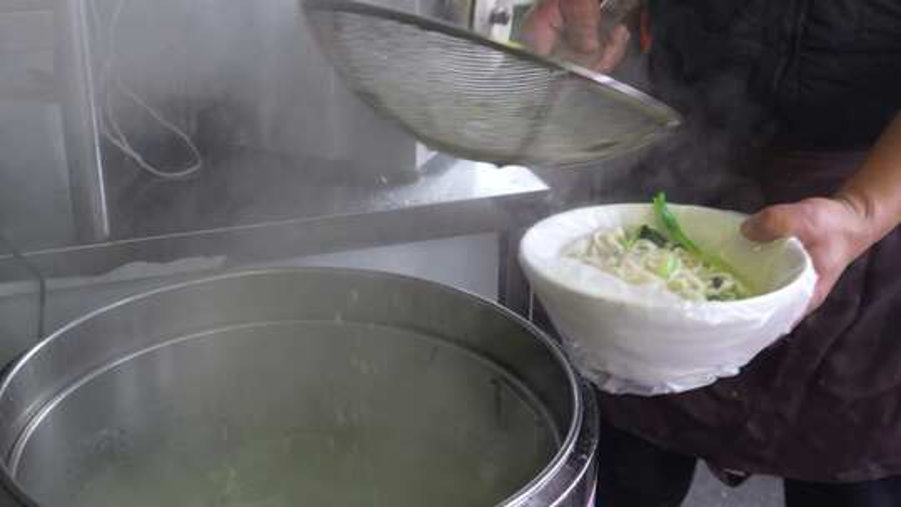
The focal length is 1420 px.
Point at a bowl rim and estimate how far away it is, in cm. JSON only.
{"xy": [643, 302], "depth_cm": 85.8}
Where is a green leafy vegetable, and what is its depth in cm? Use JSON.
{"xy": [688, 242], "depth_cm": 98.9}
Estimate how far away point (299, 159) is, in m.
1.231
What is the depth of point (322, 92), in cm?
118.0
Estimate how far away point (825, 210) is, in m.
0.943
